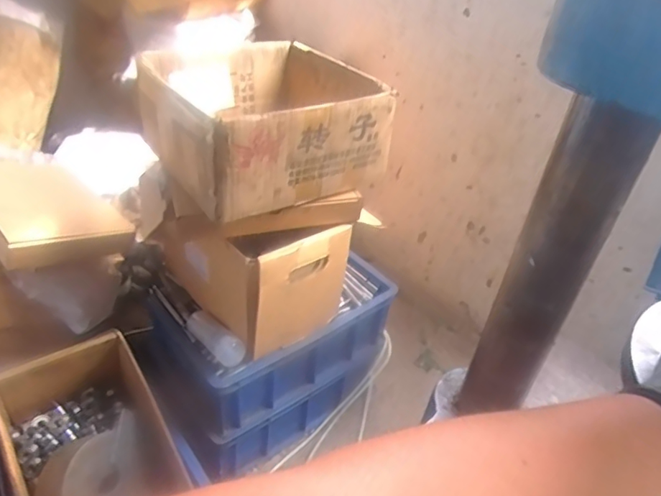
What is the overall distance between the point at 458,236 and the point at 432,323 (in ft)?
0.777

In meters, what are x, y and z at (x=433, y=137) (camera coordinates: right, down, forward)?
(0.241, -0.257, 1.174)

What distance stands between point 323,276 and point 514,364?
0.347 meters

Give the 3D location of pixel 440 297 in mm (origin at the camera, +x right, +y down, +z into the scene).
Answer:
(281, 128, 1290)

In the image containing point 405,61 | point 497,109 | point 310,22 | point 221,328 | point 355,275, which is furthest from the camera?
point 310,22

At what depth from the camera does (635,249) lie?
924 mm

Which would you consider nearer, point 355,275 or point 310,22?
point 355,275

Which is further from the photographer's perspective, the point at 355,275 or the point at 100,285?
the point at 355,275

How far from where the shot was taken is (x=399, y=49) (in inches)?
45.58

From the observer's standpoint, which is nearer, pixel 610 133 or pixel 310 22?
pixel 610 133

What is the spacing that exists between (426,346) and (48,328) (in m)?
0.779

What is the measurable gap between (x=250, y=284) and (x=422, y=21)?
0.742 metres

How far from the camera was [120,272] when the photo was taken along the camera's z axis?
2.661 ft

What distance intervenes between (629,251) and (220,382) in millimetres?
766

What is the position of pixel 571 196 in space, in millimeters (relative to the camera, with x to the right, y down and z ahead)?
(186, -40, 388)

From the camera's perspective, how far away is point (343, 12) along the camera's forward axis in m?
1.230

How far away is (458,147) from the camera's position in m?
1.141

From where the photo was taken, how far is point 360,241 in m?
1.399

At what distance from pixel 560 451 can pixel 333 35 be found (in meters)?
1.218

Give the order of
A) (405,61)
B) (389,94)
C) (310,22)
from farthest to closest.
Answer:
1. (310,22)
2. (405,61)
3. (389,94)

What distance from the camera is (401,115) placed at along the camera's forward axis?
120.5cm

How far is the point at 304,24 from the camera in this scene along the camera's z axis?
1.294m

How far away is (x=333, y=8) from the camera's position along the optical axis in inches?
48.74
